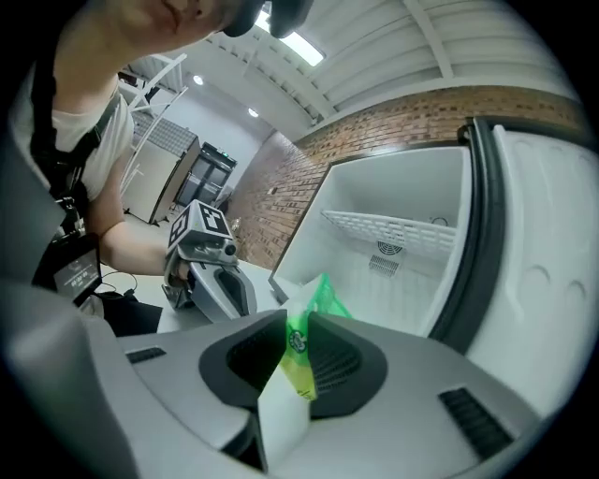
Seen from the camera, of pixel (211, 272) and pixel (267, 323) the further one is pixel (211, 272).
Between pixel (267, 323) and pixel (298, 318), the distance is 28 millimeters.
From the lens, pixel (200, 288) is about 142 millimeters away.
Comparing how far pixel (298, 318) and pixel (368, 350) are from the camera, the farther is pixel (298, 318).
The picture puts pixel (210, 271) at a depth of 160 millimeters.
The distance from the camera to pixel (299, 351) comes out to 94 millimeters.
